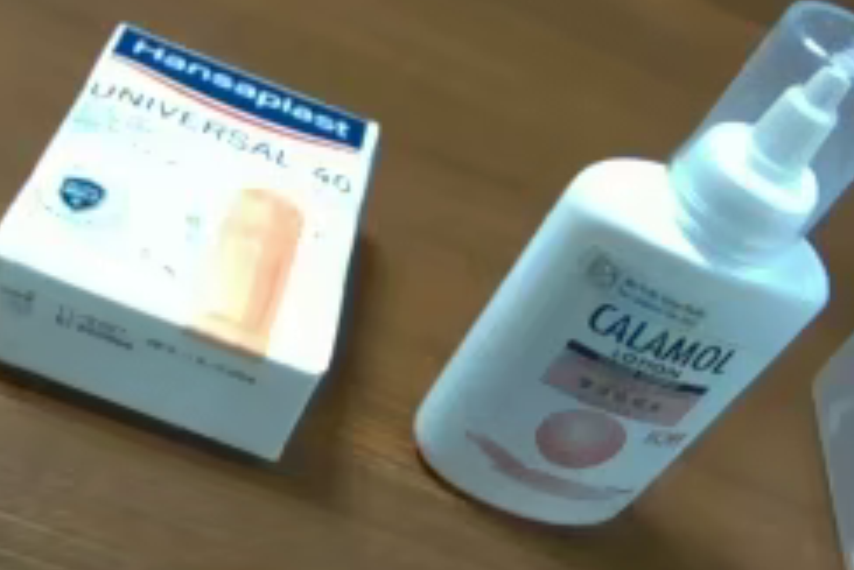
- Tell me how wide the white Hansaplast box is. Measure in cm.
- 7.8 cm
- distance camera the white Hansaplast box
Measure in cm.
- 26.3 cm
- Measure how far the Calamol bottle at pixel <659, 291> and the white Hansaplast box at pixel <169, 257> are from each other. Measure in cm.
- 10.9 cm
